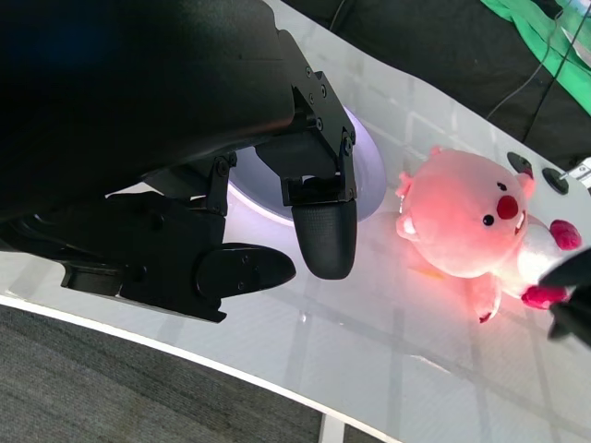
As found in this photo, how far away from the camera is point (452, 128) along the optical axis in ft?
1.964

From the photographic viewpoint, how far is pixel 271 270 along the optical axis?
0.417 feet

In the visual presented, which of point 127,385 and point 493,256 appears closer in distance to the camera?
point 493,256

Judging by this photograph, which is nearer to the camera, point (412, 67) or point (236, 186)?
point (236, 186)

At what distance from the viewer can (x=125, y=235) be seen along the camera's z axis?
0.277 feet

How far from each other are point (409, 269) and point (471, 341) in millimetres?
91

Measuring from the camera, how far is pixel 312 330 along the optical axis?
28.1 cm

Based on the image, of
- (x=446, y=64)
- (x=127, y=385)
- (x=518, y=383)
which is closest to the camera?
(x=518, y=383)

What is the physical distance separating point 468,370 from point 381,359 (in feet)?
0.326

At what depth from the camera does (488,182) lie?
1.056ft

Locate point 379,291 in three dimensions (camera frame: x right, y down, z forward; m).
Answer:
(0.072, 0.064, 0.334)

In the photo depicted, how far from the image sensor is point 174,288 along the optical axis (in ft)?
0.312

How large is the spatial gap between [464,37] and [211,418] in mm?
1133

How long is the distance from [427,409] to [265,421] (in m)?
0.747

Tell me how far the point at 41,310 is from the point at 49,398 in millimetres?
718

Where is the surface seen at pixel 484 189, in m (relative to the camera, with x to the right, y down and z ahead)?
(0.160, -0.028, 0.318)

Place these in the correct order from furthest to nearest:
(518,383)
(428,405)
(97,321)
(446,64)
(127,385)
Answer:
(446,64) → (127,385) → (518,383) → (428,405) → (97,321)

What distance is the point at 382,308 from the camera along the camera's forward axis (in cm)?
32.5

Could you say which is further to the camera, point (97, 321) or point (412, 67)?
point (412, 67)

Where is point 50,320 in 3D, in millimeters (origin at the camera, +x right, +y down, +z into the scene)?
(-564, 224, 817)

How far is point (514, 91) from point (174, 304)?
1.186m

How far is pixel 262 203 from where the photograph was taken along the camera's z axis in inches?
12.14

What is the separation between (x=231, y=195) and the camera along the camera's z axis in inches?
12.22
